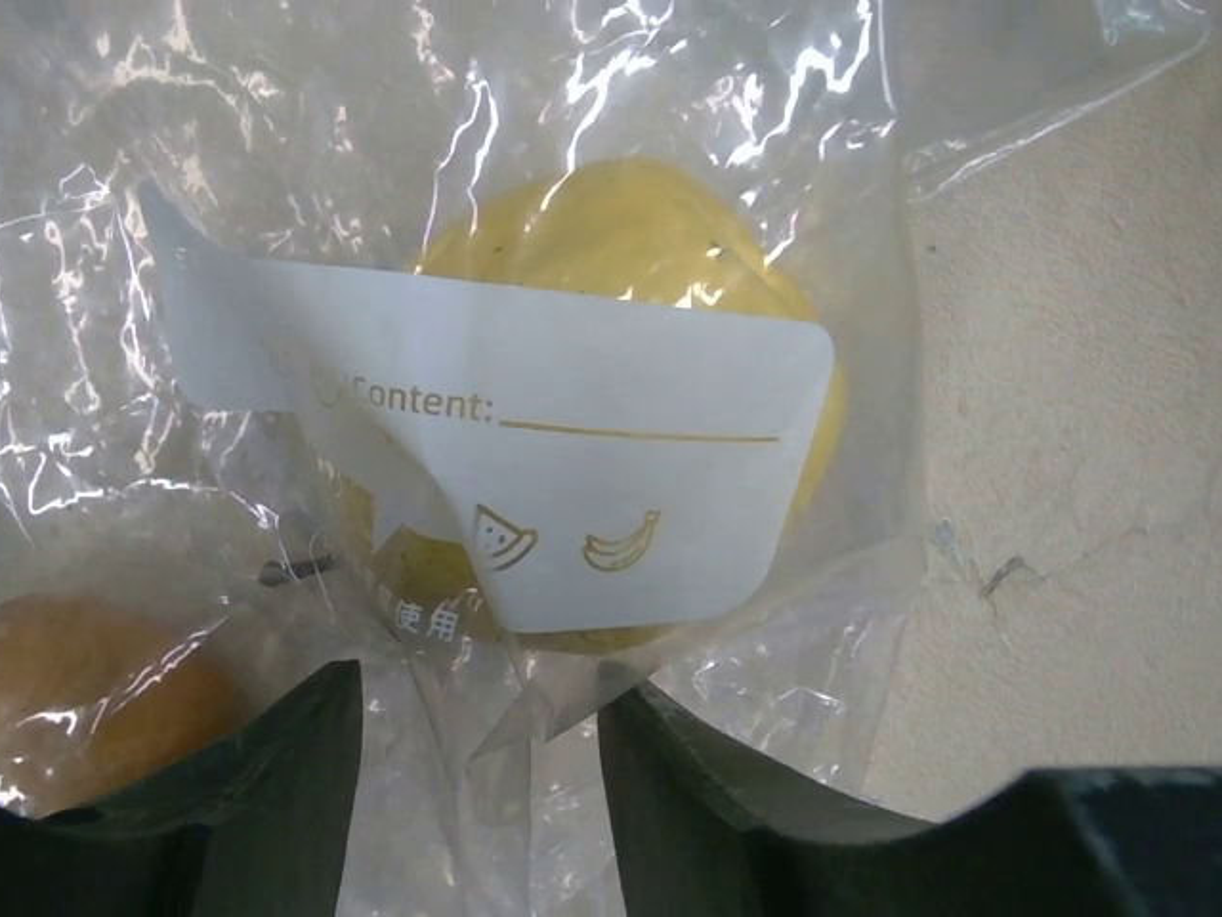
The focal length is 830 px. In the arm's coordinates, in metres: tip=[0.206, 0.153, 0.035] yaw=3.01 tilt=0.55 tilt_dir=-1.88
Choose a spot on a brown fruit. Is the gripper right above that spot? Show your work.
Brown fruit: pixel (58, 696)
Spot straight below the gripper: (463, 609)
Error right in the image ≈ -0.071 m
Error up in the image ≈ 0.001 m
Image right, in the arm's axes = (cos(yaw), sin(yaw)) = (cos(3.01), sin(3.01)) = (-0.991, 0.131)
Image up, in the arm's axes = (-sin(yaw), cos(yaw)) = (-0.131, -0.991)
Move = error right × image right + error up × image up = -0.071 × (-0.991, 0.131) + 0.001 × (-0.131, -0.991) = (0.070, -0.010) m
New position = tip + move = (0.206, 0.153) + (0.070, -0.010) = (0.276, 0.143) m
Distance to move = √(0.070² + (-0.010)²) = 0.071 m
Lined up (within 0.02 m)? 0.071 ≥ 0.02, so no
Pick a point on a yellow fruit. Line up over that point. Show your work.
Yellow fruit: pixel (621, 230)
Spot straight below the gripper: (463, 609)
Error right in the image ≈ 0.024 m
Error up in the image ≈ 0.076 m
Image right, in the arm's axes = (cos(yaw), sin(yaw)) = (cos(3.01), sin(3.01)) = (-0.991, 0.131)
Image up, in the arm's axes = (-sin(yaw), cos(yaw)) = (-0.131, -0.991)
Move = error right × image right + error up × image up = 0.024 × (-0.991, 0.131) + 0.076 × (-0.131, -0.991) = (-0.034, -0.072) m
New position = tip + move = (0.206, 0.153) + (-0.034, -0.072) = (0.172, 0.081) m
Distance to move = √((-0.034)² + (-0.072)²) = 0.080 m
Already lined up (within 0.02 m)? 0.080 ≥ 0.02, so no
